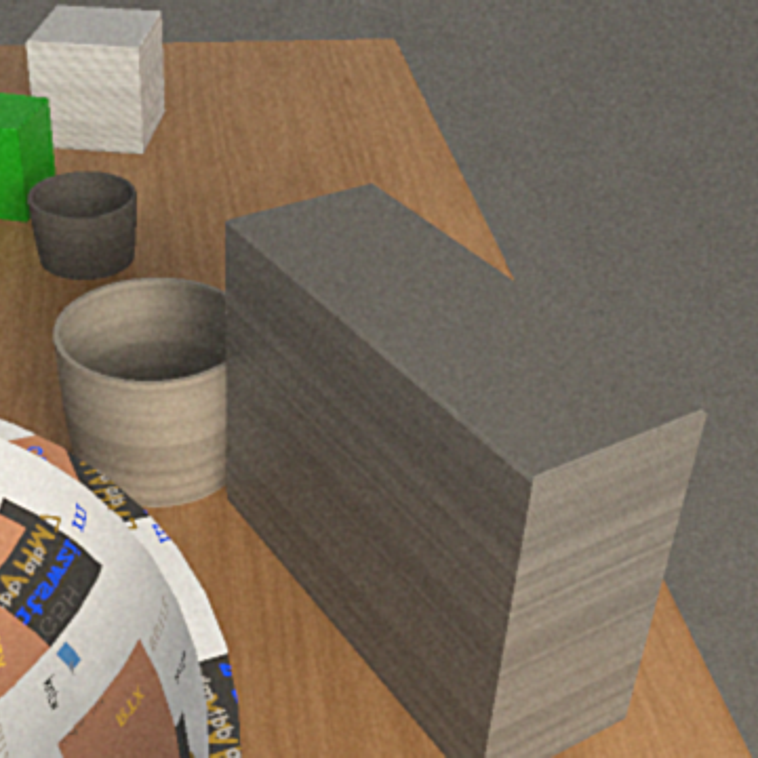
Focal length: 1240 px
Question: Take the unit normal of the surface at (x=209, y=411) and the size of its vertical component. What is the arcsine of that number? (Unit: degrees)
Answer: 2

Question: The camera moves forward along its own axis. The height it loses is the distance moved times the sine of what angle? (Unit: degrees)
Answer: 34

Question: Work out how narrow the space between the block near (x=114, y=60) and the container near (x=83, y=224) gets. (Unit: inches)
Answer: 2.7

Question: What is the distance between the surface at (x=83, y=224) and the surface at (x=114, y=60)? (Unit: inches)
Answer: 4.1

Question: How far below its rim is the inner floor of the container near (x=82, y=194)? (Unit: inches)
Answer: 0.8

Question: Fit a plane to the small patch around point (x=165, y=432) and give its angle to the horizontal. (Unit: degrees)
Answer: 88

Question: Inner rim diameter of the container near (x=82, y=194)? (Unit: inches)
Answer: 1.3

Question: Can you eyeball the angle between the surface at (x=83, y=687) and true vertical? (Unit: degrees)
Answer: 41

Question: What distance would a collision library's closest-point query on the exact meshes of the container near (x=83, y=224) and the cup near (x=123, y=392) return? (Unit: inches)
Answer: 2.8

